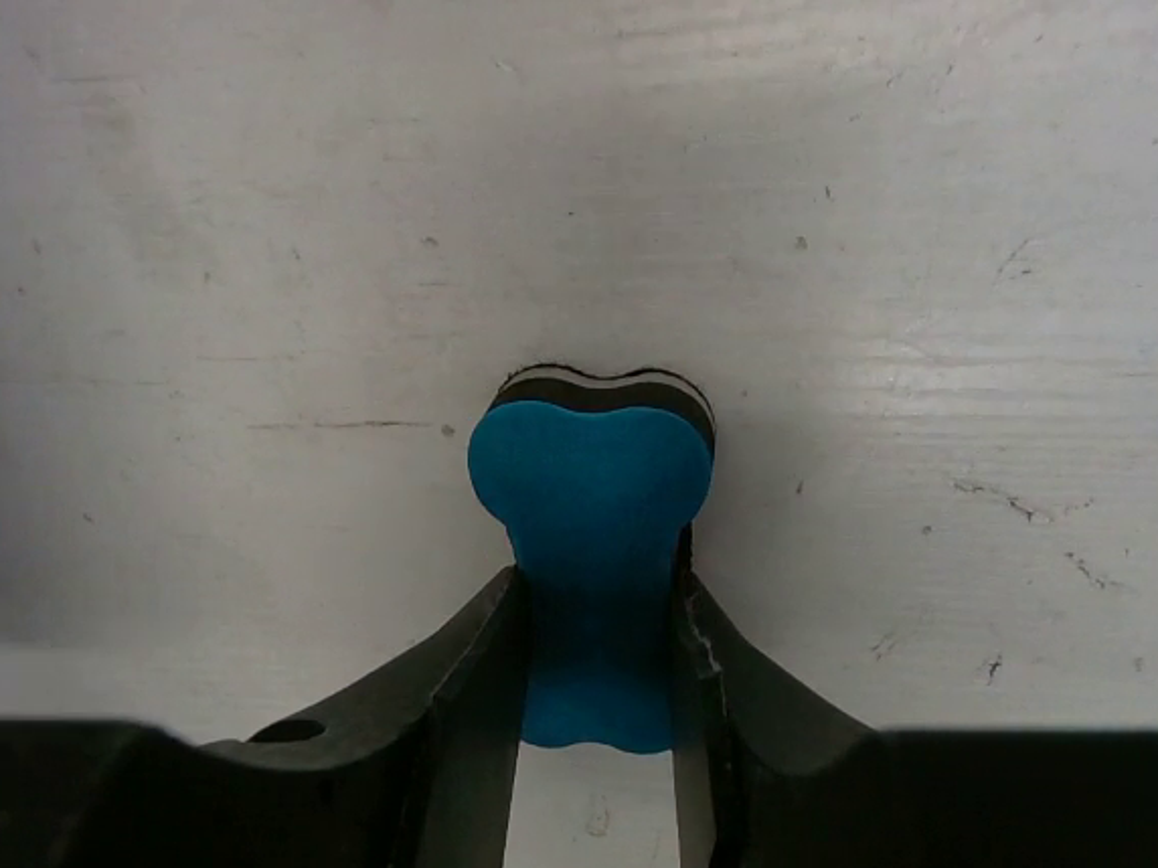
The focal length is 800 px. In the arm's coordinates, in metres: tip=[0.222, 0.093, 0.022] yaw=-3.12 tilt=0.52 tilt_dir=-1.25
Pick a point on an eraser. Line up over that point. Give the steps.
Eraser: at (590, 557)
Going straight down, the gripper lands at: (600, 585)
Error right in the image ≈ 0.001 m
Error up in the image ≈ 0.014 m
Image right, in the arm's axes = (cos(yaw), sin(yaw)) = (cos(-3.12), sin(-3.12)) = (-1.000, -0.022)
Image up, in the arm's axes = (-sin(yaw), cos(yaw)) = (0.022, -1.000)
Move = error right · image right + error up · image up = 0.001 · (-1.000, -0.022) + 0.014 · (0.022, -1.000) = (-0.001, -0.014) m
Target = tip + move = (0.222, 0.093) + (-0.001, -0.014) = (0.221, 0.079) m
Distance to move = √((-0.001)² + (-0.014)²) = 0.014 m
Lined up already (within 0.02 m)? 0.014 < 0.02, so yes
